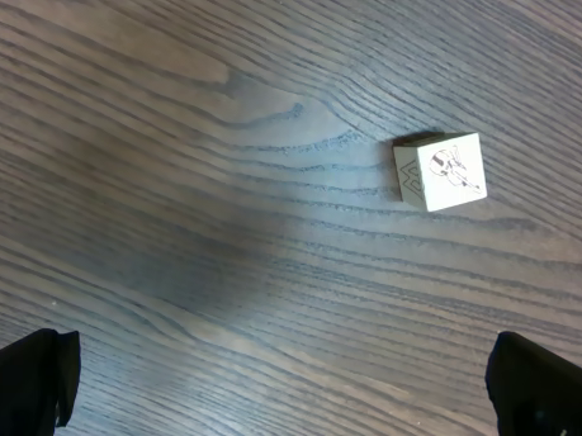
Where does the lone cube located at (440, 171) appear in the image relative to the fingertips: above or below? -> above
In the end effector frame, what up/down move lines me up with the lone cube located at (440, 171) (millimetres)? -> up by 5 mm
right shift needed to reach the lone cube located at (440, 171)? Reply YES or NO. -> YES
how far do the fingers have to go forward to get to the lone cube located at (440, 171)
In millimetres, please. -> 106 mm
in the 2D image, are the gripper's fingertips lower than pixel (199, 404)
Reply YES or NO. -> NO
